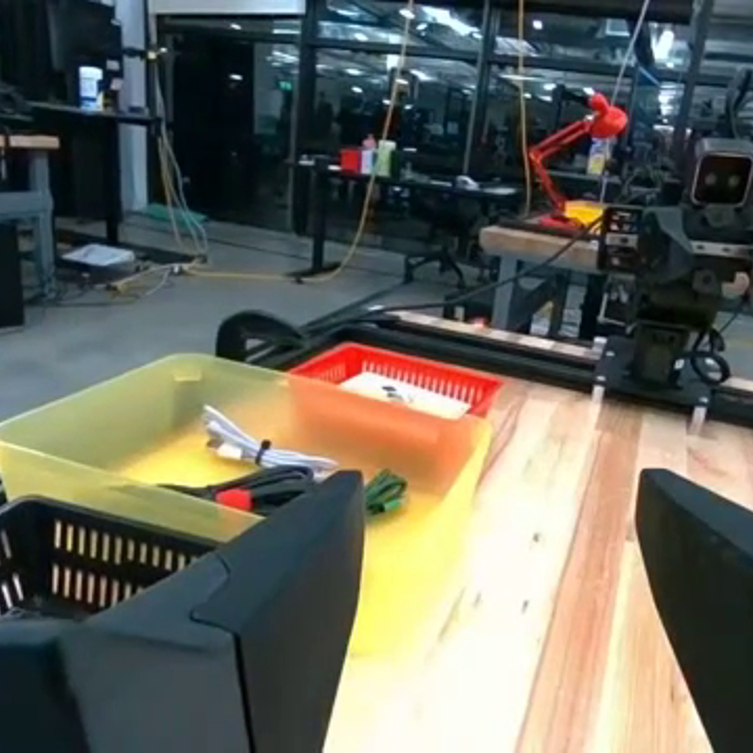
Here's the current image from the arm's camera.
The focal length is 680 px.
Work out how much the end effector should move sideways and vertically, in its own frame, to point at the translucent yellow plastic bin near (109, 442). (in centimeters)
It's 23.8 cm left and 13.8 cm down.

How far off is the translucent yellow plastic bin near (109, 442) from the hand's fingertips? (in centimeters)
About 42.0 cm straight-line.

